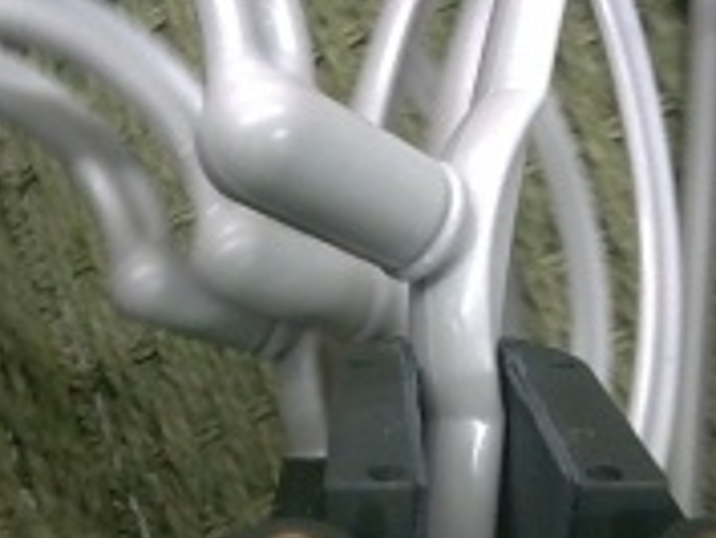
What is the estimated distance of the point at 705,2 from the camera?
223mm

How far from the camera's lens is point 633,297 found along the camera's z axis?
8.05 inches

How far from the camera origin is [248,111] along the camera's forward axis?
78 mm

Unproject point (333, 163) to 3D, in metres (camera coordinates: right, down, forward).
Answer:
(-0.002, -0.010, 0.082)

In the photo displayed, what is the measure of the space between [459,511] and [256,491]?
0.115 meters

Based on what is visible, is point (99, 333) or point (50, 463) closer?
point (50, 463)

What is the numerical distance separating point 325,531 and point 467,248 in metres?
0.038

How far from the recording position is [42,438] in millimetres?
171

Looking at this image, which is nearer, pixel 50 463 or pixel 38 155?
pixel 50 463

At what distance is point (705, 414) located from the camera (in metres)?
0.199

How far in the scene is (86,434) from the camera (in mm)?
204

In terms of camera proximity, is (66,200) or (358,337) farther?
(66,200)

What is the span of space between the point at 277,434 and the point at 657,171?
4.14 inches

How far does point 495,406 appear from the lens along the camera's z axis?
0.095 metres

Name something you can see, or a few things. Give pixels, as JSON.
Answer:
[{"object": "grey plastic hanger", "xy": [459, 273]}]

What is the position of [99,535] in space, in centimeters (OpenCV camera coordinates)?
(-5.3, 5.5, 17.6)

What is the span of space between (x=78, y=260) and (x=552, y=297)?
0.116m

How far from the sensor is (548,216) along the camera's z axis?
0.706 ft
